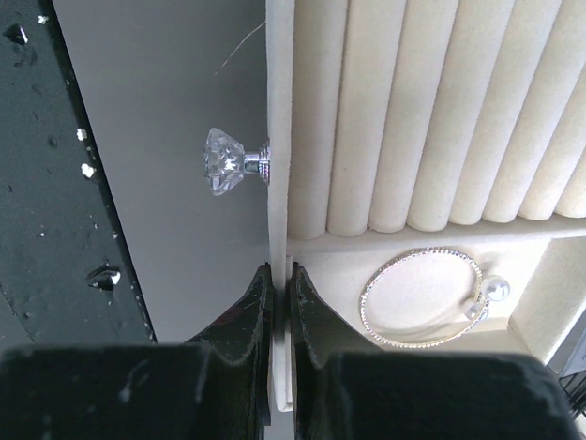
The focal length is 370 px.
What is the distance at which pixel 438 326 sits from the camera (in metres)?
0.236

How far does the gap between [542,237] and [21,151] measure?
9.90 inches

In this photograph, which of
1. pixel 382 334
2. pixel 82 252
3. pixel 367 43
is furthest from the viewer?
pixel 382 334

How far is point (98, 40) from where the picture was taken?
0.144m

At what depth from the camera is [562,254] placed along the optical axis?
0.689 feet

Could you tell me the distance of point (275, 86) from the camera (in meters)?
0.106

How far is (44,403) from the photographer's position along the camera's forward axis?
0.030 m

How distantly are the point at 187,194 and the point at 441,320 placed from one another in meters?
0.174

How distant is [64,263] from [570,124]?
257mm

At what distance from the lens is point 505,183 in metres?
0.178

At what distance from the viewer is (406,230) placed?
188 millimetres

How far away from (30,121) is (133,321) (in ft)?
0.423

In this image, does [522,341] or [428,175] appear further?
[522,341]

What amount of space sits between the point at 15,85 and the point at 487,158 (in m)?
0.202

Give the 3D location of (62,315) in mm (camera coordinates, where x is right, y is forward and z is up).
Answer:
(-132, 208, -55)

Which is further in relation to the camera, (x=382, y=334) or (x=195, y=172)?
(x=382, y=334)

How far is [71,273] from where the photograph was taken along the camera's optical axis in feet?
0.643

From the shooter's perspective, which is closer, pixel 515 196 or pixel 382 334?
pixel 515 196

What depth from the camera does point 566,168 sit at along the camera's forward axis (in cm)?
17.5

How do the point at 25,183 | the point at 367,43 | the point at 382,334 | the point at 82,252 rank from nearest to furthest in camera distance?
the point at 367,43 < the point at 25,183 < the point at 82,252 < the point at 382,334

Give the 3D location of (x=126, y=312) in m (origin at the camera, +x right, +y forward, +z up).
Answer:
(-0.101, 0.222, -0.056)

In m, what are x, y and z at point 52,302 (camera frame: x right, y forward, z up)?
(-0.133, 0.202, -0.046)

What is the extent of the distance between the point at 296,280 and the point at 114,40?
118 mm
